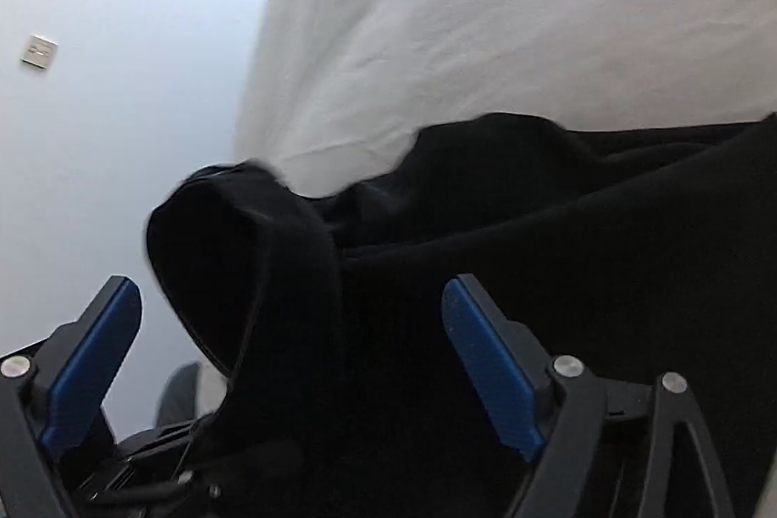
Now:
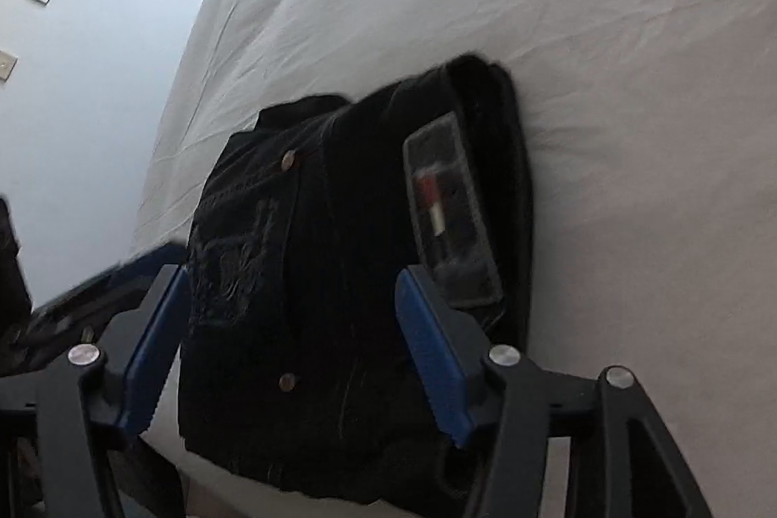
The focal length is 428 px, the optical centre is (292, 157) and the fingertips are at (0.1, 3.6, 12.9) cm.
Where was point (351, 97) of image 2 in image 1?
[564, 124]
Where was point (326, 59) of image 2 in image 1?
[504, 59]
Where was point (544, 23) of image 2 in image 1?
out of view
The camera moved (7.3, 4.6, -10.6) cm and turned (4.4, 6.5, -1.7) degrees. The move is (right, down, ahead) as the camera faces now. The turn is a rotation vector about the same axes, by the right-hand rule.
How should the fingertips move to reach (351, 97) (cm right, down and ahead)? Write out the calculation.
Match in image 1: (564, 124)
Lens distortion: too large to triangulate
Estimated depth: about 31.8 cm
Right of the camera: about 4.5 cm
Down from the camera: about -4.6 cm
From the fingertips = (right, down, depth) - fingertips = (4.5, -4.6, 31.8) - (0.1, 3.6, 12.9) = (4.4, -8.2, 18.9) cm
Between the fingers? no
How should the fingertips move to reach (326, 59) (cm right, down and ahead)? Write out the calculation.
Match in image 1: (504, 59)
Lens distortion: too large to triangulate
Estimated depth: about 36.1 cm
Right of the camera: about 3.0 cm
Down from the camera: about -8.4 cm
From the fingertips = (right, down, depth) - fingertips = (3.0, -8.4, 36.1) - (0.1, 3.6, 12.9) = (2.9, -12.0, 23.2) cm
Between the fingers? no
